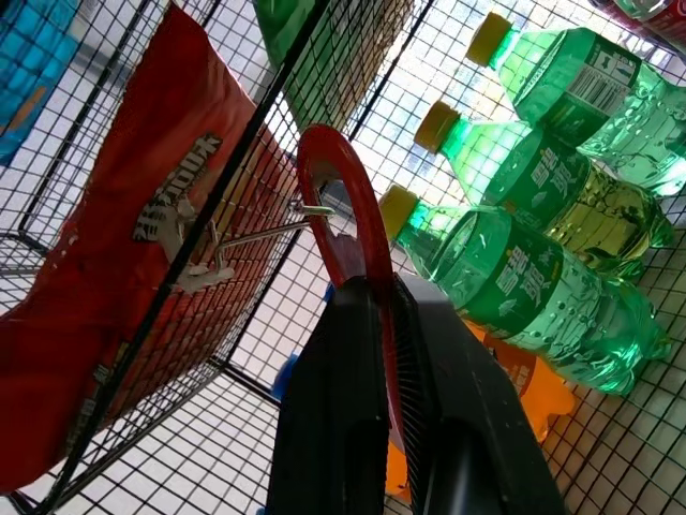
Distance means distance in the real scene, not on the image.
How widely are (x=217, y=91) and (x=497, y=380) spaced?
11.0 cm

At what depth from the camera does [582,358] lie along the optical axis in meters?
0.206

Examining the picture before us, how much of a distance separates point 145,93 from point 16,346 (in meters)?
0.077

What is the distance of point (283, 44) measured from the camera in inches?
5.05

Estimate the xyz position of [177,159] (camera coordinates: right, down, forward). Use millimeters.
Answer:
(-48, -29, 122)

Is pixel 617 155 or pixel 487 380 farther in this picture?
pixel 617 155

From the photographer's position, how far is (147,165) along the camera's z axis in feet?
0.383

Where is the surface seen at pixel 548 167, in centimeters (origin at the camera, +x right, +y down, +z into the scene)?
(11.5, -5.1, 23.5)

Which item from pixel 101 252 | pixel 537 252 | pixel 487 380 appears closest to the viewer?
pixel 487 380

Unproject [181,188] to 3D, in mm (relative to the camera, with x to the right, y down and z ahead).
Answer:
(-49, -21, 126)

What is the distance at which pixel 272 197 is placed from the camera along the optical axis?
204 millimetres

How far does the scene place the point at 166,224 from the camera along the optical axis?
126mm

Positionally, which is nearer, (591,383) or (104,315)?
(104,315)

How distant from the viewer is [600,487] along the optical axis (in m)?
0.195

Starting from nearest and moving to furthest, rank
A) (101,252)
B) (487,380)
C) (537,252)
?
(487,380) < (101,252) < (537,252)

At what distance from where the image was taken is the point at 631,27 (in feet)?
0.846

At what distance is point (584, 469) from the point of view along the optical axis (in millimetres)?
209

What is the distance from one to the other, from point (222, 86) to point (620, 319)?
20.2cm

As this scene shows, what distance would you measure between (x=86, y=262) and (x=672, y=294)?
0.880 ft

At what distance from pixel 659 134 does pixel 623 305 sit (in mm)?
112

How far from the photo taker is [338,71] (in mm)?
198

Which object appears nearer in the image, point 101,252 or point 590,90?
point 101,252

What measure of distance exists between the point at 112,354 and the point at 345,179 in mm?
94
